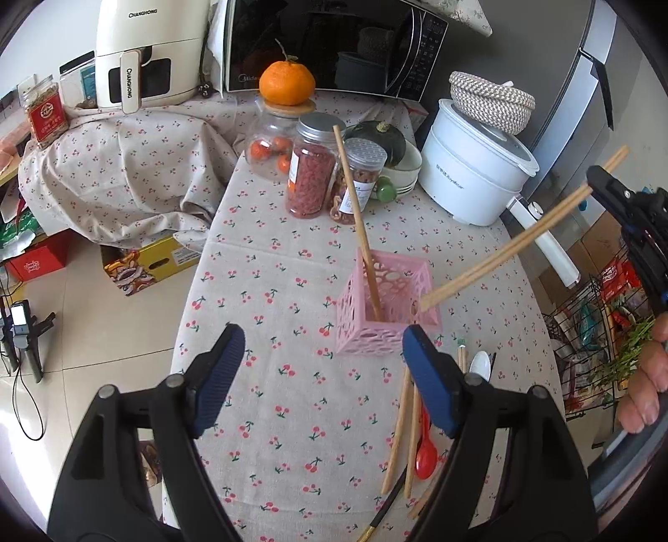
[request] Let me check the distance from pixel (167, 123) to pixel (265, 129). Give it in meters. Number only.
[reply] 0.202
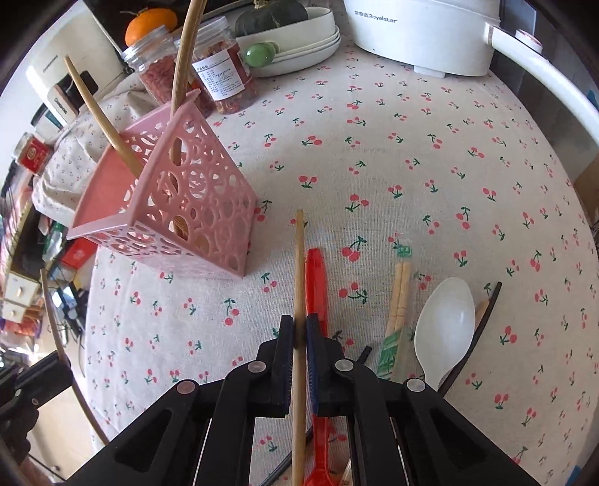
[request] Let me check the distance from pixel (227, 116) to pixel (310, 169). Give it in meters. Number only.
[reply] 0.147
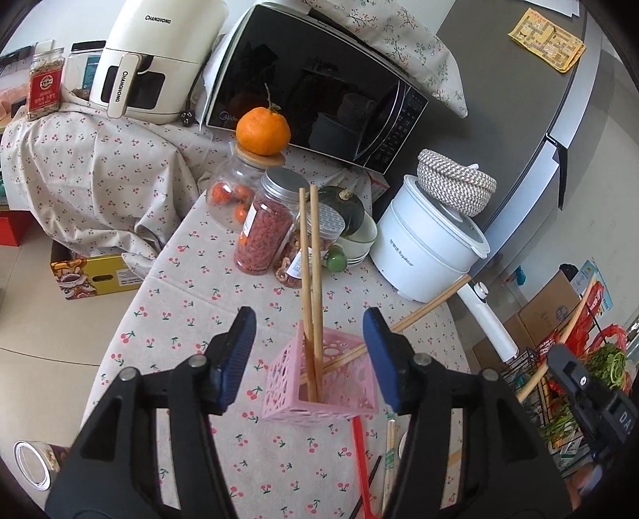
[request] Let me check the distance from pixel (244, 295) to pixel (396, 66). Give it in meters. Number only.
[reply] 0.514
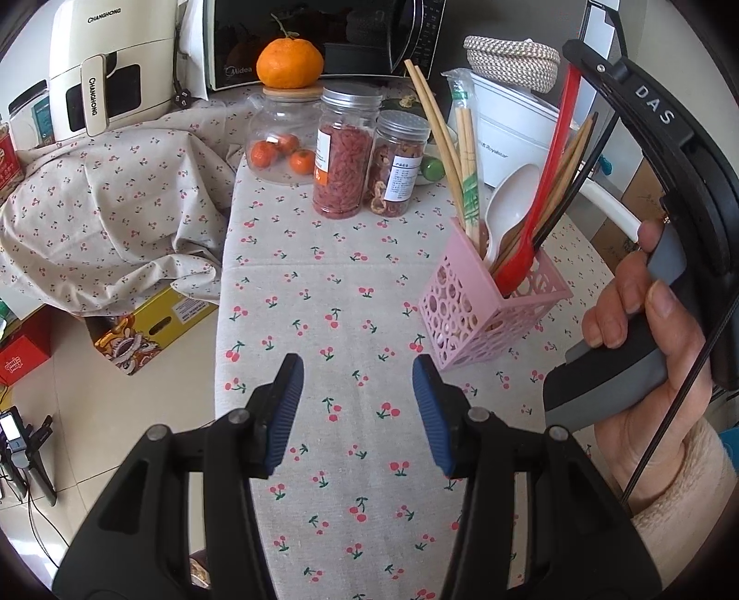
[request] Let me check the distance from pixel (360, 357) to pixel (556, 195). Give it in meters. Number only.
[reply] 0.197
